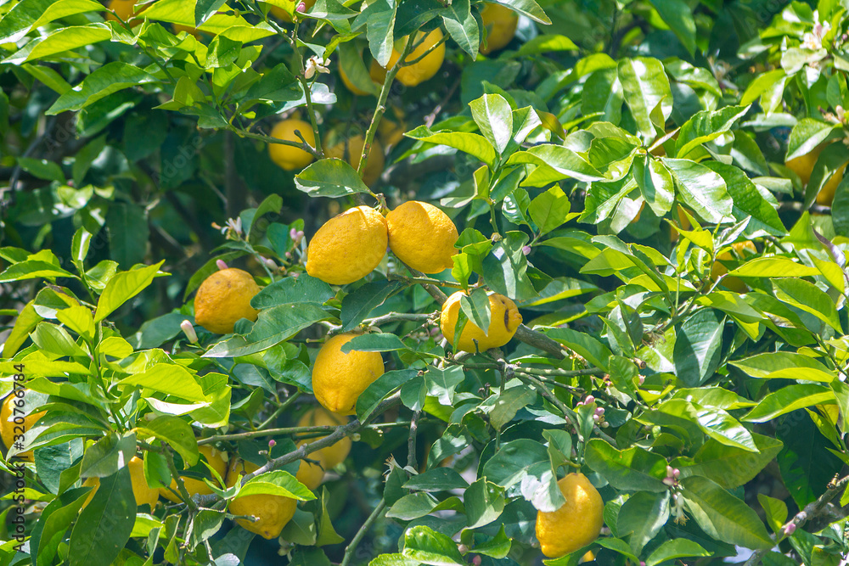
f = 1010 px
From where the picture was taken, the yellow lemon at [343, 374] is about 92.6 cm away.
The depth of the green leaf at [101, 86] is 97.9 cm.
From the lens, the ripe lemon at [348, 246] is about 86.9 cm away.
